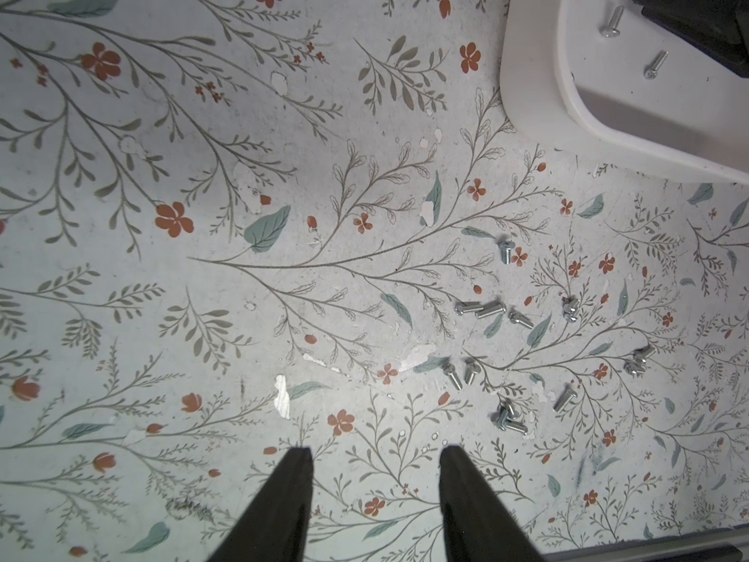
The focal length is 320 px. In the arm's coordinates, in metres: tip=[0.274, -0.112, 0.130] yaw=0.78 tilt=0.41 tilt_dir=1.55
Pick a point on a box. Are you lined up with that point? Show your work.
Box: at (687, 133)
Spot straight below the gripper: (328, 328)
Error right in the image ≈ 0.303 m
Error up in the image ≈ 0.130 m
Image right, in the arm's axes = (cos(yaw), sin(yaw)) = (cos(0.78), sin(0.78)) = (0.711, 0.703)
Image up, in the arm's axes = (-sin(yaw), cos(yaw)) = (-0.703, 0.711)
Move = error right · image right + error up · image up = 0.303 · (0.711, 0.703) + 0.130 · (-0.703, 0.711) = (0.124, 0.305) m
Goal = tip + move = (0.274, -0.112) + (0.124, 0.305) = (0.398, 0.193) m
Distance to move = √(0.124² + 0.305²) = 0.329 m
Lined up (within 0.02 m)? 0.329 ≥ 0.02, so no
